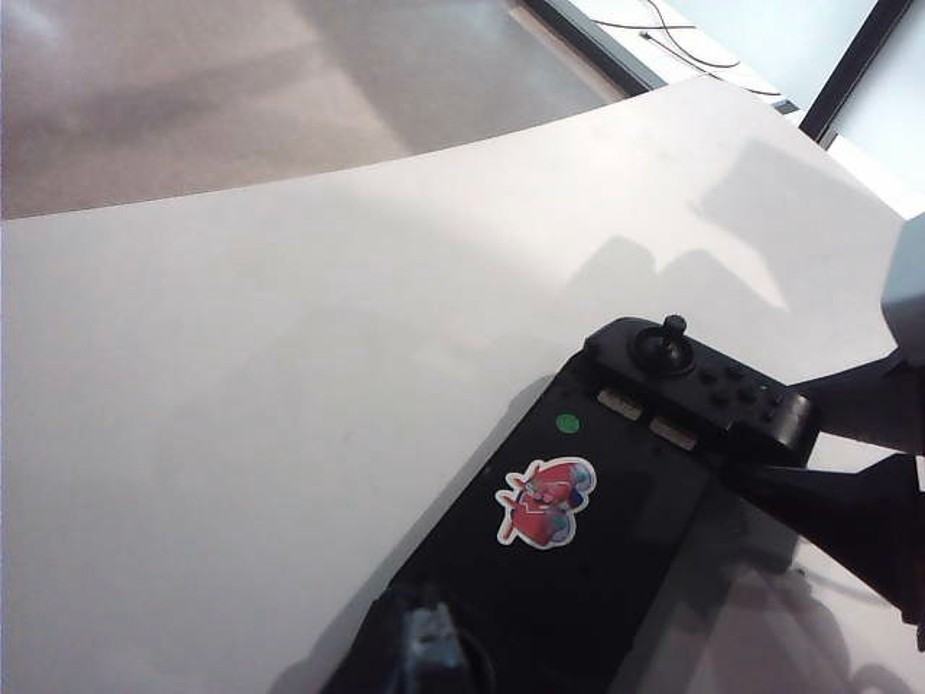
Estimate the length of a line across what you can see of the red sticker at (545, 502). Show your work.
Actual size ≈ 3.5 cm
Endpoints: (543, 461), (549, 546)
Apparent size = √((549 - 543)² + (546 - 461)²) = 85 px
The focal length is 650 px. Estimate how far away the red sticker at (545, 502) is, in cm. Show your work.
Distance = focal length × actual size / apparent size = 650 × 3.5 / 85 = 26.8 cm
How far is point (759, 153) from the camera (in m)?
0.489
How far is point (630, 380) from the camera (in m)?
0.298
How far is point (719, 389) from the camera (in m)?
0.295
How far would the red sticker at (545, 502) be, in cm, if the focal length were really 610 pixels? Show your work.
Distance = focal length × actual size / apparent size = 610 × 3.5 / 85 = 25.1 cm
